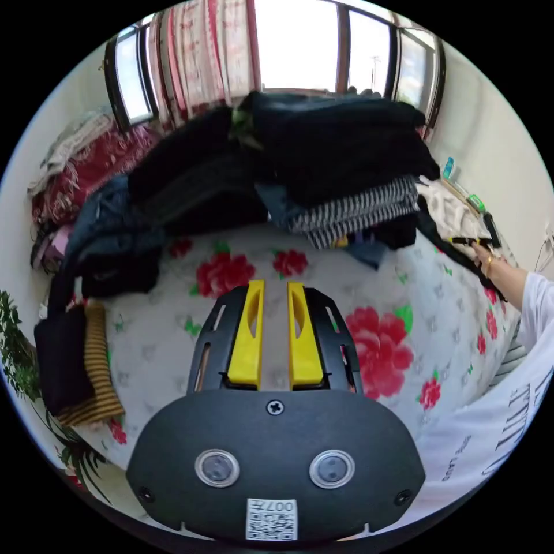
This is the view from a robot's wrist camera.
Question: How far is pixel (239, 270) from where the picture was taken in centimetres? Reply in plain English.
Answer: The camera depth at pixel (239, 270) is 42.9 cm.

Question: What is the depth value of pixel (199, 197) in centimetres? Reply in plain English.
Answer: From where the picture was taken, pixel (199, 197) is about 33.6 cm away.

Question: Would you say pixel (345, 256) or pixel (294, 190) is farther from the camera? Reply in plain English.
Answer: Of pixel (345, 256) and pixel (294, 190), the camera is farther from pixel (345, 256).

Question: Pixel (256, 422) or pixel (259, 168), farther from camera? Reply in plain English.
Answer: Of the two, pixel (256, 422) and pixel (259, 168), the farther is pixel (259, 168).

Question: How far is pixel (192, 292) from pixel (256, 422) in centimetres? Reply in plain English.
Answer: The straight-line distance between pixel (192, 292) and pixel (256, 422) is 42.2 cm.

